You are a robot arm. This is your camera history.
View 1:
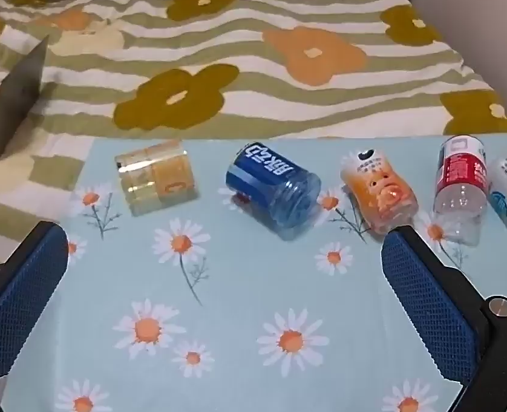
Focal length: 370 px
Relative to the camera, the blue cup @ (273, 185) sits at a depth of 14.8 inches.
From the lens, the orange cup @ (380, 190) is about 14.7 inches away.
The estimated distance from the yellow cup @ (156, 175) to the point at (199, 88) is 19.9 inches.
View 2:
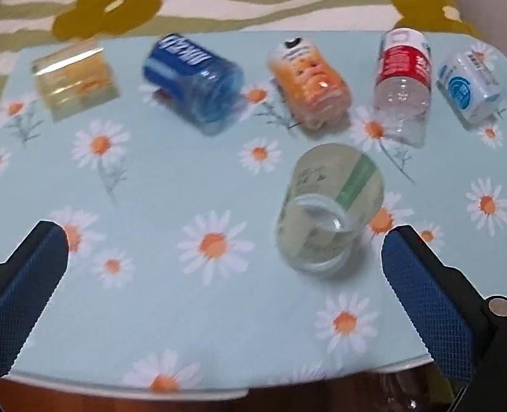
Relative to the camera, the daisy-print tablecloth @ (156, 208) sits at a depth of 13.2 inches.
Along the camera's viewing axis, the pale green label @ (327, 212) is 9.1 inches out.
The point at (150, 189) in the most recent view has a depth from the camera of 13.4 inches.
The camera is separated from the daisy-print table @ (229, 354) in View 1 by 12.9 inches.
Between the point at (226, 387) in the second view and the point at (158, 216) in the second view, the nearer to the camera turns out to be the point at (226, 387) in the second view.
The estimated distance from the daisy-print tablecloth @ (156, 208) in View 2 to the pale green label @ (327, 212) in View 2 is 6.6 inches.
